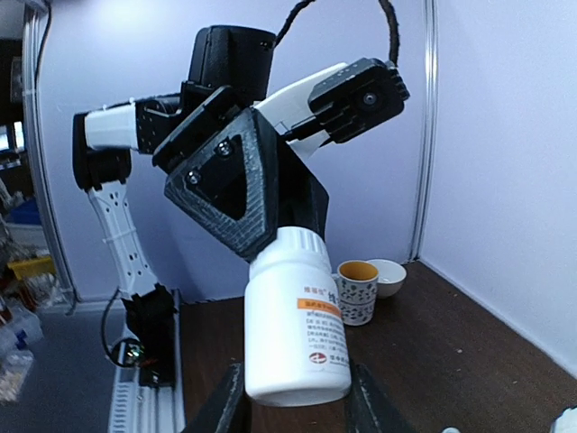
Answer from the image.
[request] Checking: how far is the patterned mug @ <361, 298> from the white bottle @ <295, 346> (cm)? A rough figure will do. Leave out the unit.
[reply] 54
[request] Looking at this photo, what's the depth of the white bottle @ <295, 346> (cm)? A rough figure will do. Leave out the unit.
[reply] 8
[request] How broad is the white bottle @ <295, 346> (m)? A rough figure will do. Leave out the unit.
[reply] 0.03
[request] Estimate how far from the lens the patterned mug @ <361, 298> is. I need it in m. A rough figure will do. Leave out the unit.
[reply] 0.59
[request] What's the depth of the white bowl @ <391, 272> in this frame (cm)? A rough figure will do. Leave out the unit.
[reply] 72
